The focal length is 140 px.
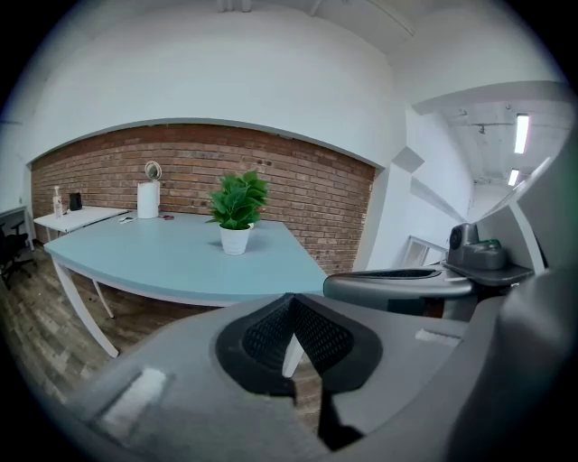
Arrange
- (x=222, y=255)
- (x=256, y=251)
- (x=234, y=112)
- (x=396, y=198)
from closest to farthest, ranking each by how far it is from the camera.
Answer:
(x=222, y=255)
(x=256, y=251)
(x=234, y=112)
(x=396, y=198)

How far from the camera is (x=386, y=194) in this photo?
42.77 inches

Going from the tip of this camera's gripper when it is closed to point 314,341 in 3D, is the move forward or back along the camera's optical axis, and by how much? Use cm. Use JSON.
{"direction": "back", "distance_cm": 3.4}

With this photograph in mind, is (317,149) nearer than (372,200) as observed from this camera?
Yes

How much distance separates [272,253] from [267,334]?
0.433 m

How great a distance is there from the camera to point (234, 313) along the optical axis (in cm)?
7.4

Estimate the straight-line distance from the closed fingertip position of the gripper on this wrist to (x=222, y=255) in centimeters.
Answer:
38.5

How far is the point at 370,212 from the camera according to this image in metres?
1.261

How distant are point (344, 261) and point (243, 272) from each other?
128.0cm

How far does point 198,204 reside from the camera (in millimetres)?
879

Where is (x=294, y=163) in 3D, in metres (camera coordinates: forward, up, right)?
(0.993, 0.507, 0.037)

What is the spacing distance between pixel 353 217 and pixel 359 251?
15.17 inches

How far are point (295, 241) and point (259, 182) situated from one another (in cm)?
35.7

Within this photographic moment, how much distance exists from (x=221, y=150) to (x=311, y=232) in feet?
3.147

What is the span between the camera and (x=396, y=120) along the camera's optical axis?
90.6 cm

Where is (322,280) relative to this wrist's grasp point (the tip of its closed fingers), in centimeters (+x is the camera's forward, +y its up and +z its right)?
(26.8, -9.6, 8.8)

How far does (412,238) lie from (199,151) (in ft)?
8.782

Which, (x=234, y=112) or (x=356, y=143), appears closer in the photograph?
(x=234, y=112)

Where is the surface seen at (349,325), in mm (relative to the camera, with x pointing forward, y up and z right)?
(60, -51, 31)

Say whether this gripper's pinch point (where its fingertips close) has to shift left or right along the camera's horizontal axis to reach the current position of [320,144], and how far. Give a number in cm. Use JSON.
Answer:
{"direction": "right", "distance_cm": 22.3}

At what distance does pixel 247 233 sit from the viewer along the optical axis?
43.8 centimetres

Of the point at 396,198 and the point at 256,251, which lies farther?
the point at 396,198

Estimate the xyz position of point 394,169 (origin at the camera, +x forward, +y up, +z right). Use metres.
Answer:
(1.041, 0.568, 0.981)

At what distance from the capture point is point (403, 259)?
5.668 feet

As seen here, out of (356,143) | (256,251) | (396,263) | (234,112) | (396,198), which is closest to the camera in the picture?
(256,251)

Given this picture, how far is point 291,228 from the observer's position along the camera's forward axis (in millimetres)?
1125

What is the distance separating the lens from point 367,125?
35.38 inches
